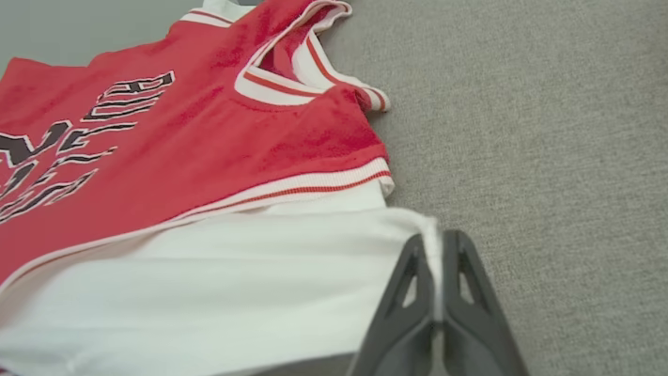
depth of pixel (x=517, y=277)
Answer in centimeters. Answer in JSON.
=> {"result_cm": 14.7}
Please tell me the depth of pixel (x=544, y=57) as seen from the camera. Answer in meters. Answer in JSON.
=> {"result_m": 0.220}
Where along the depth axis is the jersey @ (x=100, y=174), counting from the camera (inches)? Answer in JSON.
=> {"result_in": 9.8}
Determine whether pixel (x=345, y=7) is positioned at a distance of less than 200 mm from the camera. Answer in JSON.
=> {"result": false}
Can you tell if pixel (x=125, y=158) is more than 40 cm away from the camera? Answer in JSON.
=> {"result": false}
